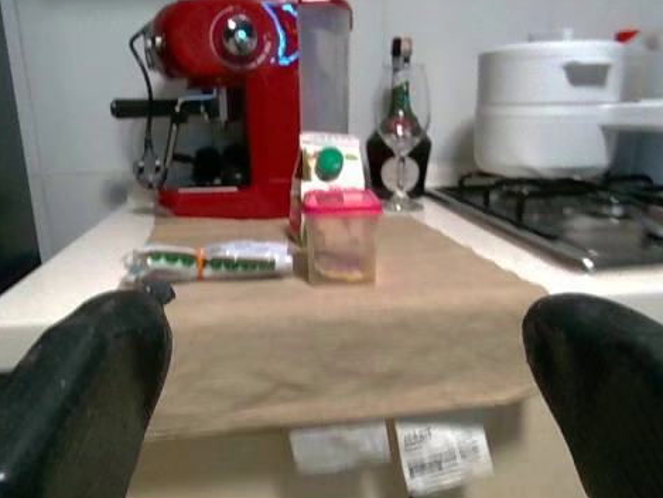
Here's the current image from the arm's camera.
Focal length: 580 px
How far is the spot at pixel (465, 418) from me, looking through this camera (cm)?
44.5 cm
How far is the spot at pixel (88, 29) from me, looking through this camera (cm)?
85.5 cm
How far is the spot at pixel (241, 300) from me, looking through this camera (cm)?
42.5 cm
